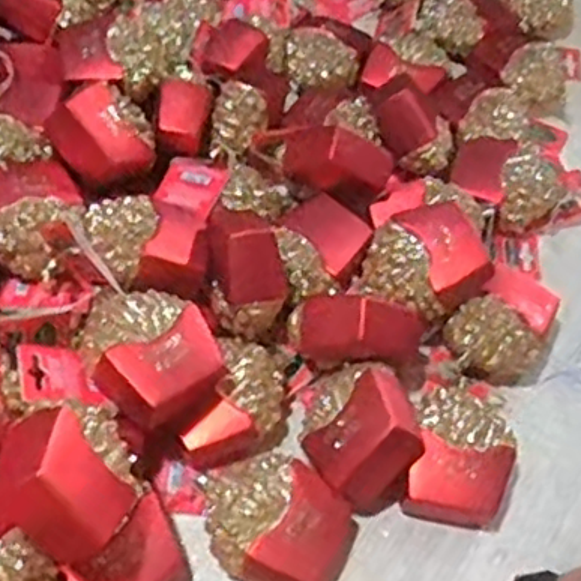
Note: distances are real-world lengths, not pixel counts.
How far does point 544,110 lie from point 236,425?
17.75 inches

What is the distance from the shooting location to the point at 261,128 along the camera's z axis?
0.678 metres

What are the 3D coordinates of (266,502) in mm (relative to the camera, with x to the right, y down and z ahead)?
(-14, 126, 509)

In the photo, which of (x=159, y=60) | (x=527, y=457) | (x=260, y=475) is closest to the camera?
(x=260, y=475)

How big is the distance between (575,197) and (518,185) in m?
0.071

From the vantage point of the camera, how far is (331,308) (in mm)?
573

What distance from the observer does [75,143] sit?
1.983 ft

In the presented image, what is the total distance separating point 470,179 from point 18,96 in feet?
1.222

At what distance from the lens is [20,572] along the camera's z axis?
1.453ft

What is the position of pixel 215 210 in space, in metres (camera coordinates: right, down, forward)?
(-0.055, -0.058, 0.623)

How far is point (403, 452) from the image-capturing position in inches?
20.79

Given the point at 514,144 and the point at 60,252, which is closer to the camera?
the point at 60,252

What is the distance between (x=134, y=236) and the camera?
22.06 inches

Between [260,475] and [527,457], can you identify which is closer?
[260,475]

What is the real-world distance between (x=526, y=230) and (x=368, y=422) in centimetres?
27.5

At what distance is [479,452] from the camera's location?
548 mm

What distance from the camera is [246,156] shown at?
677 millimetres

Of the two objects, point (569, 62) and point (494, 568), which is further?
point (569, 62)

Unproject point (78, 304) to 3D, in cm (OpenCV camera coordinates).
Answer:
(-14.1, 0.9, 56.8)

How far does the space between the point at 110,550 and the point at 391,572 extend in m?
0.179

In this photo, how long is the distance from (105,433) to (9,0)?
38.8 cm

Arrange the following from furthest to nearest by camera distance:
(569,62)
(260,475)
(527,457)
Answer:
(569,62) → (527,457) → (260,475)

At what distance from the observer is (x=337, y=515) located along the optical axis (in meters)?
0.520
